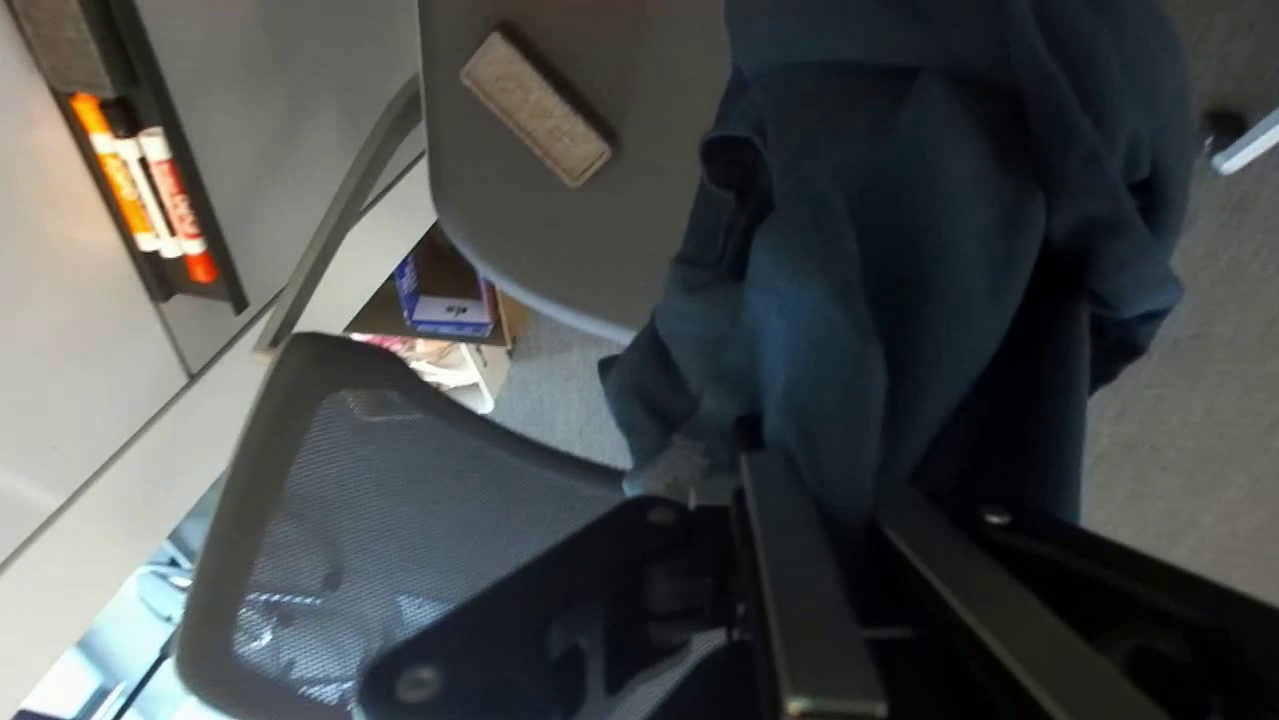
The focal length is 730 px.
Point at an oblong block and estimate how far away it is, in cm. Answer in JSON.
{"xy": [537, 110], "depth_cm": 58.2}
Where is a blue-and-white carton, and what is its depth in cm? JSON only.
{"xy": [445, 301], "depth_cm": 150.2}
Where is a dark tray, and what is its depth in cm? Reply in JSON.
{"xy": [192, 178], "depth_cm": 52.5}
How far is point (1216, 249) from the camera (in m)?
1.262
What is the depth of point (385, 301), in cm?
156.2
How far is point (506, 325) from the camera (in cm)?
152.1
